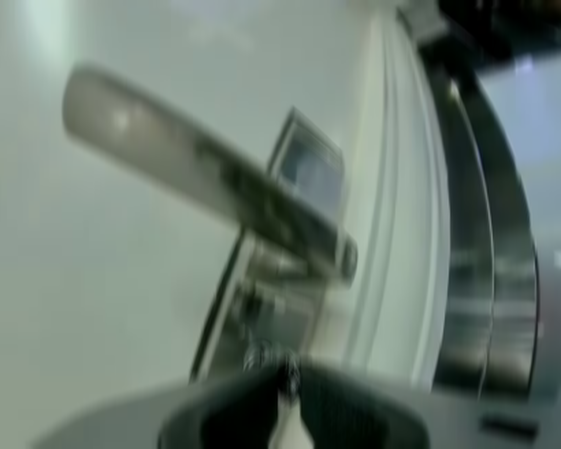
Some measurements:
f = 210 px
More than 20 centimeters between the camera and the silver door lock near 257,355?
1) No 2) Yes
1

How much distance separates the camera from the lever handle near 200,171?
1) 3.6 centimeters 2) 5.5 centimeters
2

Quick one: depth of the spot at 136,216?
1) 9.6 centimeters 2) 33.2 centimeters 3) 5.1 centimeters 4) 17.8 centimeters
1

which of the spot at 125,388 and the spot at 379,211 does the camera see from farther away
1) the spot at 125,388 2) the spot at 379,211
2

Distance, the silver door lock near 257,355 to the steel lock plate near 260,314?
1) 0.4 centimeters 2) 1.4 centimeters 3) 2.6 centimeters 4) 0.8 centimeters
3

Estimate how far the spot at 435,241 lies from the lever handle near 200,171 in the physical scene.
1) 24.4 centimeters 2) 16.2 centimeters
1

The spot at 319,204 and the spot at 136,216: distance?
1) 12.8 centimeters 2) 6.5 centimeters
1

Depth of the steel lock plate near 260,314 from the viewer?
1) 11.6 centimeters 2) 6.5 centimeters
1

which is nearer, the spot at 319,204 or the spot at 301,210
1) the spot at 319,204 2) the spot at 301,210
2

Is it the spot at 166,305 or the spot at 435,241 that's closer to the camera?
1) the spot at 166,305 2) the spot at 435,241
1

